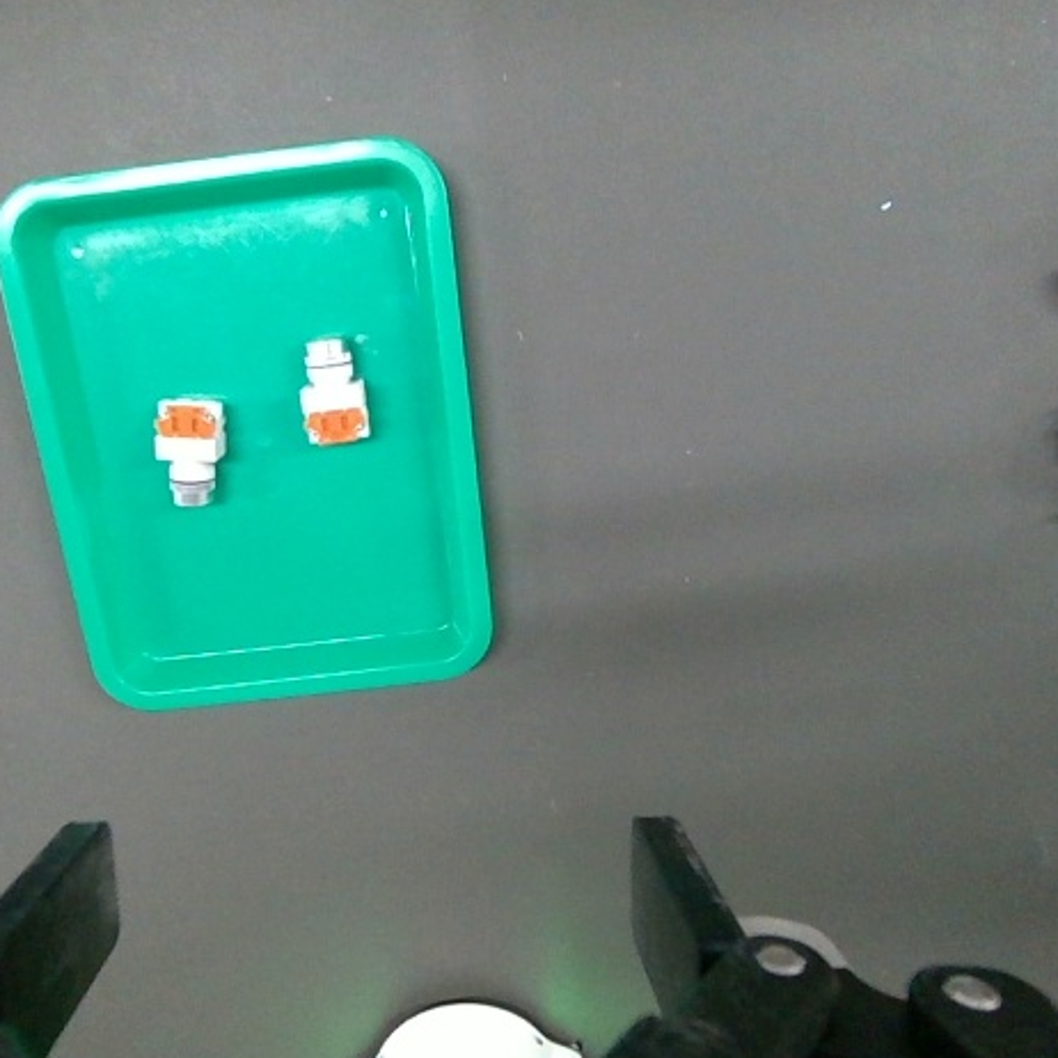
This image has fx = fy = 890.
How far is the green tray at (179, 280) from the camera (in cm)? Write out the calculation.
Actual size ≈ 32.9 cm
Edges: (212, 161), (280, 694)
Size in the image = sqrt((280 - 212)^2 + (694 - 161)^2) = 537 px
Distance from the camera = focal length * actual size / size in the image = 890 * 32.9 / 537 = 54.5 cm
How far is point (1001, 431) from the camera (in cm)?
56.7
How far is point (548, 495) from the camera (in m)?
0.58
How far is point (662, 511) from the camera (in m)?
0.58
